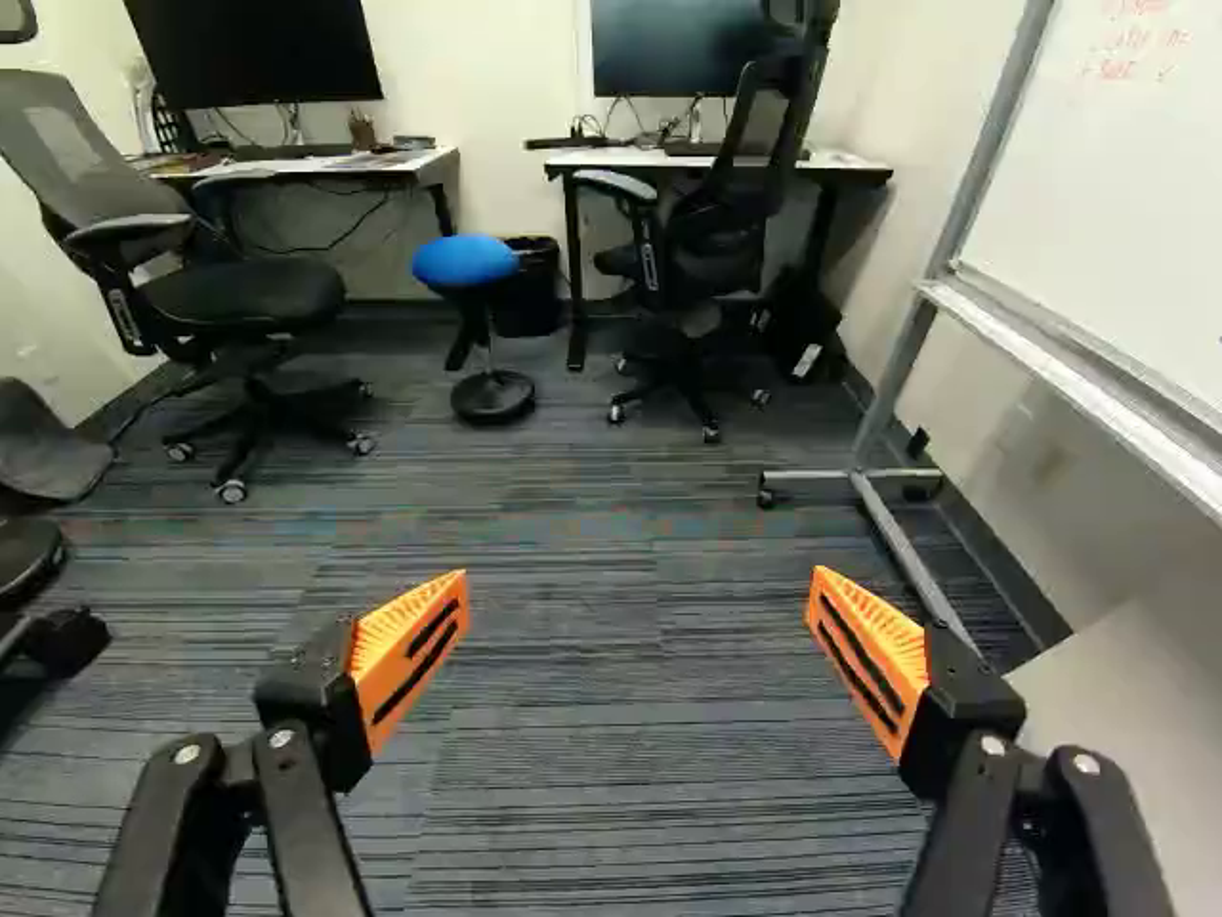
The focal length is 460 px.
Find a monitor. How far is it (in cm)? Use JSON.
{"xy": [218, 52], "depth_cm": 154.8}
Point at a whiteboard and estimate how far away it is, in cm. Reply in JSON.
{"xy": [1096, 224], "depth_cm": 65.2}
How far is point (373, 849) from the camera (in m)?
0.778
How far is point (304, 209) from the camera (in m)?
2.111
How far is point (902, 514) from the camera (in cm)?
138.5
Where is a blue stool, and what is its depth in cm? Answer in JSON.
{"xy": [464, 268], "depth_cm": 134.0}
